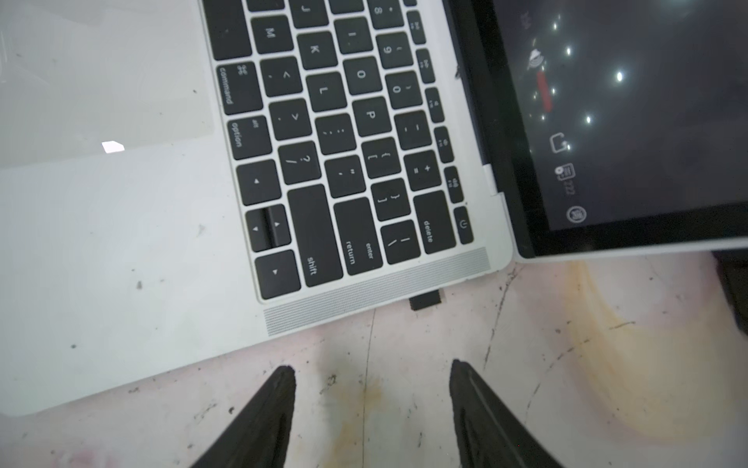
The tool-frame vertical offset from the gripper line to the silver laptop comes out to 0.059 meters up.
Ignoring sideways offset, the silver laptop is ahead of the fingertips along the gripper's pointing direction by 0.051 meters.
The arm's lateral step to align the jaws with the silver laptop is 0.046 meters left.
